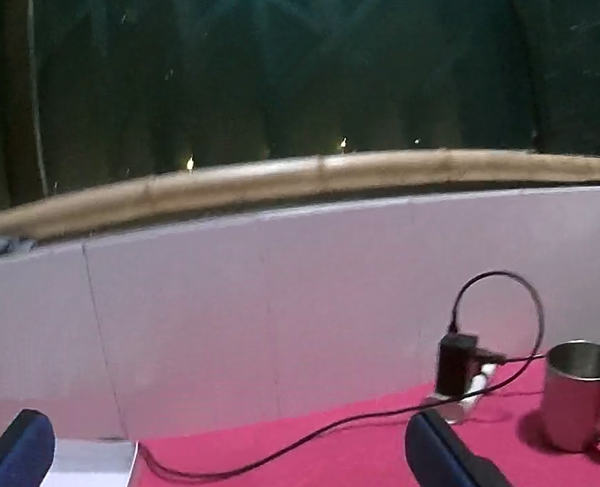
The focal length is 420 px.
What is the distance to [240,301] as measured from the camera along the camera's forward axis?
0.470 meters

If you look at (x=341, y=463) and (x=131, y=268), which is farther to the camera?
(x=131, y=268)

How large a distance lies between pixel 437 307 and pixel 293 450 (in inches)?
10.24

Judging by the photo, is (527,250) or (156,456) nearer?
(156,456)

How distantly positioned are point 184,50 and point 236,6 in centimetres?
11.6

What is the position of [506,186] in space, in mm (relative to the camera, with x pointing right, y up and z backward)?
(327, 96, -605)

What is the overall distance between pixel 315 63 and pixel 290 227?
33.0cm

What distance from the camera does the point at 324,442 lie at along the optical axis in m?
0.434

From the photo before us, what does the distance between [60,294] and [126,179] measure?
225 millimetres

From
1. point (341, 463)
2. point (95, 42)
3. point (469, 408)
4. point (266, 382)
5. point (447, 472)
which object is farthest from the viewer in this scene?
point (95, 42)

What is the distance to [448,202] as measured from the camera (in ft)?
1.730

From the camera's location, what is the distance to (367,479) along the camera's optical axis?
0.360m

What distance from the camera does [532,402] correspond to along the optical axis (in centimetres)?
44.1

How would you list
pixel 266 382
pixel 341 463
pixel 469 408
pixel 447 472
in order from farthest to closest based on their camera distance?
1. pixel 266 382
2. pixel 469 408
3. pixel 341 463
4. pixel 447 472

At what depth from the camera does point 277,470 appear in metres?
0.387

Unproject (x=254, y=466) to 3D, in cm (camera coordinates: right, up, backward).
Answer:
(-4.1, -23.2, -39.3)

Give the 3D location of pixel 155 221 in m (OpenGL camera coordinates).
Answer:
(-0.170, 0.028, -0.478)

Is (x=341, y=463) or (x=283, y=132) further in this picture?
(x=283, y=132)

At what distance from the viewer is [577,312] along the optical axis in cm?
61.3

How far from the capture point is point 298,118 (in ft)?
2.131

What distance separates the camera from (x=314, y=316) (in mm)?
493

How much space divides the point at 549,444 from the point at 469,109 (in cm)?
56.0

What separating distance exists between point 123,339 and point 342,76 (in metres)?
0.523
